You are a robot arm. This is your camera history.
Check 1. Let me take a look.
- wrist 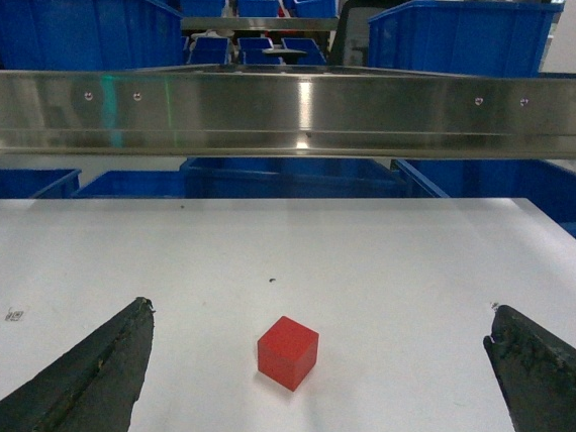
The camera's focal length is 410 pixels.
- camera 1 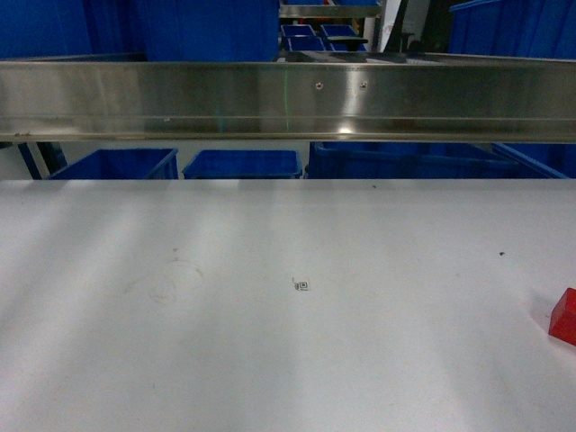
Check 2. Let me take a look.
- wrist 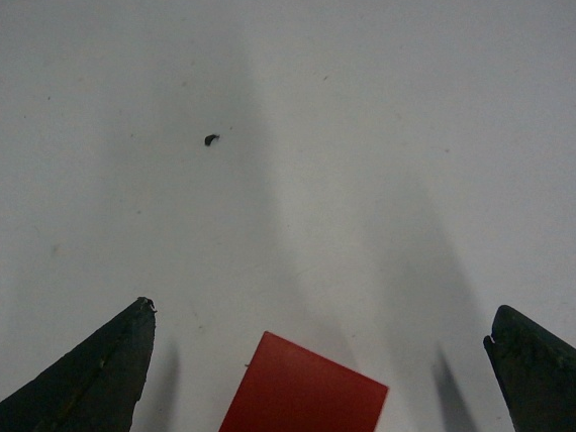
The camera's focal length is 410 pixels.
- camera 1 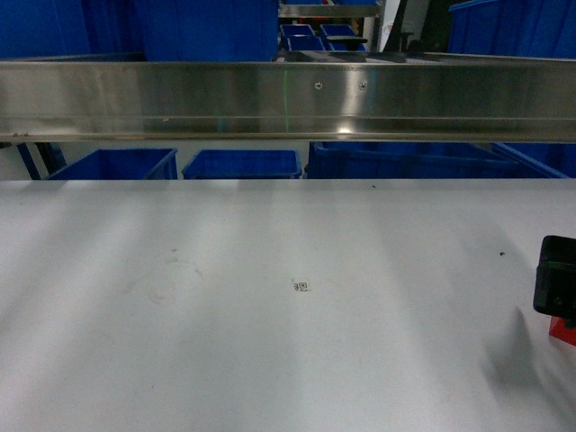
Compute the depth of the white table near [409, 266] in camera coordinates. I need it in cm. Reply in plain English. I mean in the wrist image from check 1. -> Somewhere near 45.1 cm.
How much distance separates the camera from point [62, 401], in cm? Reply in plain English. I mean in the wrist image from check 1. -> About 6.5 cm from the camera.
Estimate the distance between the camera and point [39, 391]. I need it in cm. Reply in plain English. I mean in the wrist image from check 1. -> It's about 6.7 cm away.
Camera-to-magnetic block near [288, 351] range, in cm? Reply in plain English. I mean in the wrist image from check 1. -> Roughly 29.9 cm from the viewpoint.
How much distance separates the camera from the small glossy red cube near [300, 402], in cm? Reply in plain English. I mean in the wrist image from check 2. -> Somewhere near 9.1 cm.
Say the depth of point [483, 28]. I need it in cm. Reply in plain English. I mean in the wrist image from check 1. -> I'd say 93.1 cm.
